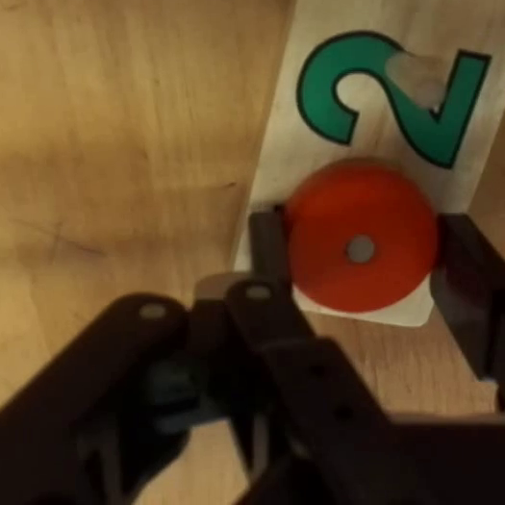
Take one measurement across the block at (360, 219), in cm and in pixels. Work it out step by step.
True size ≈ 3.6 cm
Edge pixels: (357, 158), (367, 313)
Size in pixels = √((367 − 357)² + (313 − 158)²) = 155 px
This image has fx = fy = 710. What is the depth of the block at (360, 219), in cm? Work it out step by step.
Depth = focal length × true size / size in pixels = 710 × 3.6 / 155 = 16.5 cm
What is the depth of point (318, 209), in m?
0.161
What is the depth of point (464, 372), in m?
0.203
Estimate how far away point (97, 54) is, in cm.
16.7
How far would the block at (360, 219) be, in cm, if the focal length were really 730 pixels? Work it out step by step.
Depth = focal length × true size / size in pixels = 730 × 3.6 / 155 = 17.0 cm
